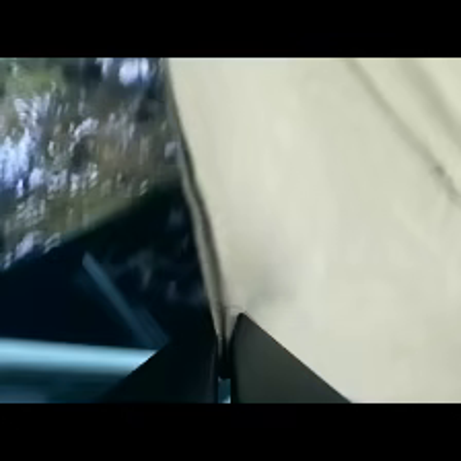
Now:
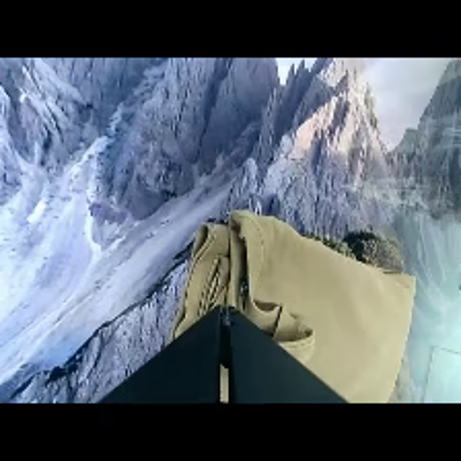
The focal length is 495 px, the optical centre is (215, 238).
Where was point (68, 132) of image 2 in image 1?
out of view
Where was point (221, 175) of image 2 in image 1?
out of view
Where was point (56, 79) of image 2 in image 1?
out of view
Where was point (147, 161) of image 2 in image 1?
out of view
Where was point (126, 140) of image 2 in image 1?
out of view
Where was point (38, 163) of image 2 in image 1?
out of view
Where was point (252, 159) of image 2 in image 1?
out of view
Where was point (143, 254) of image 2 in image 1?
out of view
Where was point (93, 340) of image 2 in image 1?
out of view
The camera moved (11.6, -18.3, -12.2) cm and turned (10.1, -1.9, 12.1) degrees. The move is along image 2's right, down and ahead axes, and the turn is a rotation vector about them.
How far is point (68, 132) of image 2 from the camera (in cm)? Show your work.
Same point in image 1: out of view, so can't triangulate
Depth ≈ 21.8 cm
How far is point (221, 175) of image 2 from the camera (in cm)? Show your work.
Same point in image 1: out of view, so can't triangulate
Depth ≈ 26.4 cm
